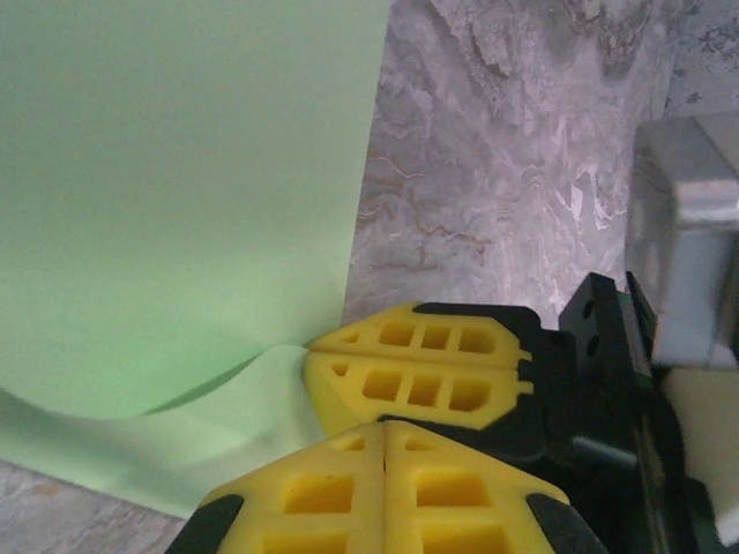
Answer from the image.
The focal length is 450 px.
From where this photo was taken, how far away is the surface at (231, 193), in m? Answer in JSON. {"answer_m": 0.113}
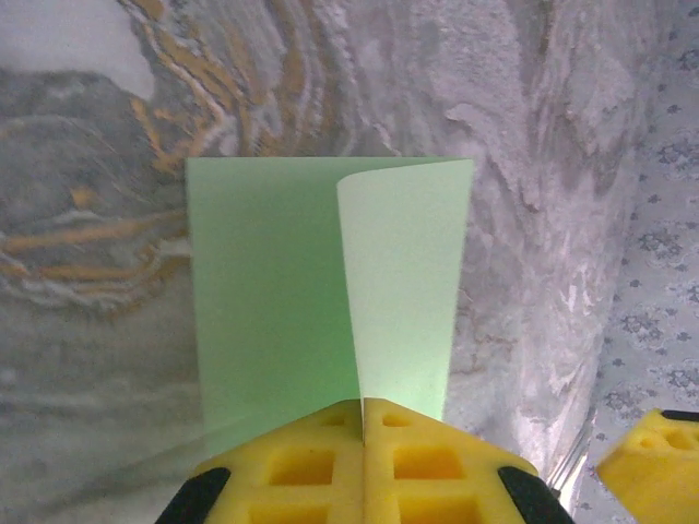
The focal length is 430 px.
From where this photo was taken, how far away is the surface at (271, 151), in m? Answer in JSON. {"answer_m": 0.092}
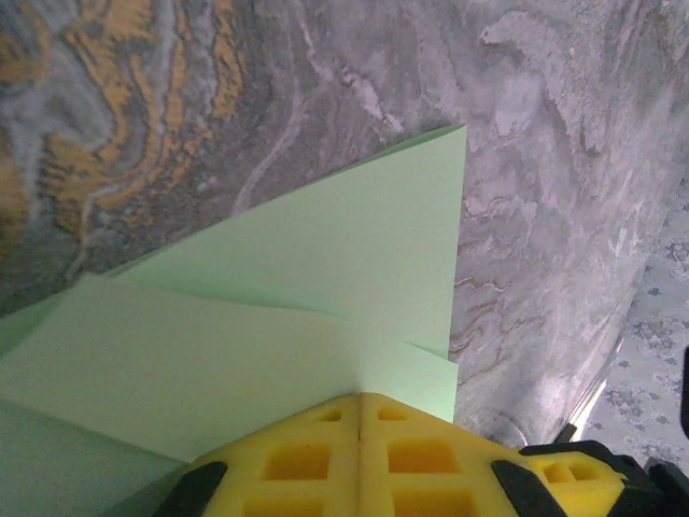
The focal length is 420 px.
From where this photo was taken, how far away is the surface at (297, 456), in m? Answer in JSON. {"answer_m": 0.071}
